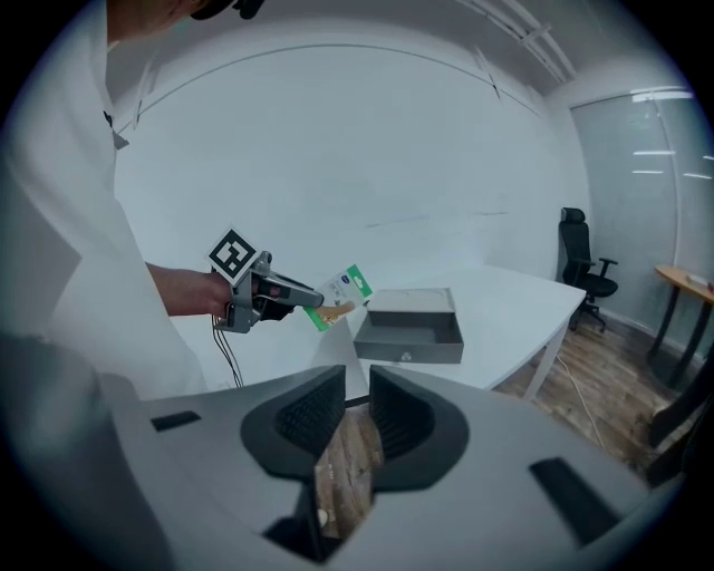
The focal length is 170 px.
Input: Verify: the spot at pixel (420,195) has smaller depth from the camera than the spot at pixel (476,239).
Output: Yes
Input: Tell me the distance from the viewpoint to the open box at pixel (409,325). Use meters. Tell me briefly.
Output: About 0.429 m.
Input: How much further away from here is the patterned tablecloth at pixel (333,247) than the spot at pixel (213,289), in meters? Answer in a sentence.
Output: I can't spot any patterned tablecloth.
